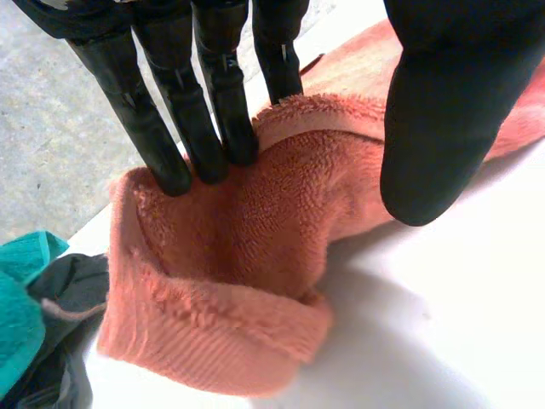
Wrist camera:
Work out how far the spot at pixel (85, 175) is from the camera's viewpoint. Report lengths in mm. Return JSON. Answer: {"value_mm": 597}
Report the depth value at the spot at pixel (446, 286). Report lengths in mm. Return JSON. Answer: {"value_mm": 159}
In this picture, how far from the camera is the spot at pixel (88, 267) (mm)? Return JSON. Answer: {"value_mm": 343}
